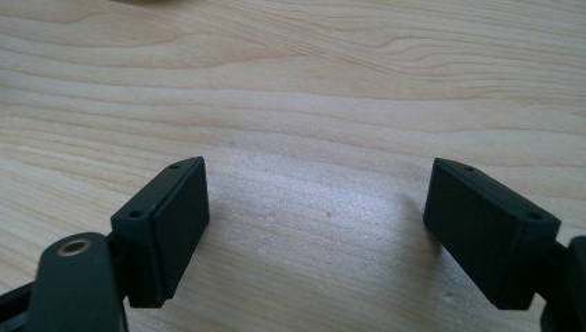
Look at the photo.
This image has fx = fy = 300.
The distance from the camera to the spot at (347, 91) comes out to 12.9 cm.
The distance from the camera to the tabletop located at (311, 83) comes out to 13.1 cm.
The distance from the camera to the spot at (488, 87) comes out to 13.0 cm.
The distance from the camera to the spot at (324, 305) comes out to 9.0 cm.
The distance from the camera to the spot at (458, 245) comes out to 7.8 cm.
